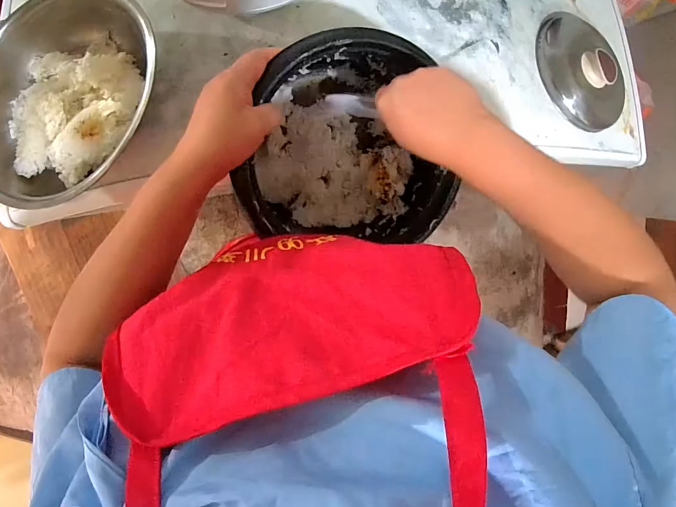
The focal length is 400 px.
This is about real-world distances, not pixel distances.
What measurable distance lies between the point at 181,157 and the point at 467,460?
27.2 centimetres

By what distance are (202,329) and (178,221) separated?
11.5 centimetres

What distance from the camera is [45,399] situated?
0.218 metres

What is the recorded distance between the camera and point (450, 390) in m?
0.167

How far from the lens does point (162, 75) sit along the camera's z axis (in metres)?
0.425

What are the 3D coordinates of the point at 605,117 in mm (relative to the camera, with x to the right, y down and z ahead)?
(444, -240, 523)

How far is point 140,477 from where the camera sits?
148 millimetres

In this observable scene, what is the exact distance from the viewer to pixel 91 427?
0.574 ft

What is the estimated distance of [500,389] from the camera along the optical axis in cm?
18.8

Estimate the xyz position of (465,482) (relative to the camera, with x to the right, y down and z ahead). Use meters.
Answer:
(0.055, 0.094, 0.139)

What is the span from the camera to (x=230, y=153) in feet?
0.935

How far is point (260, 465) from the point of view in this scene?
6.32 inches

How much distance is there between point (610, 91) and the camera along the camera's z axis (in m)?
0.502

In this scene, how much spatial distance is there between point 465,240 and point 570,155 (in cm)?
87.4

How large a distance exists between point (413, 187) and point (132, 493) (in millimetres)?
412

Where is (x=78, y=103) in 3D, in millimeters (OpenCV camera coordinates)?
(-311, -192, 381)

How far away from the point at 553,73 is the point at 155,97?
1.831ft

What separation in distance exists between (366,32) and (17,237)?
1.433 metres
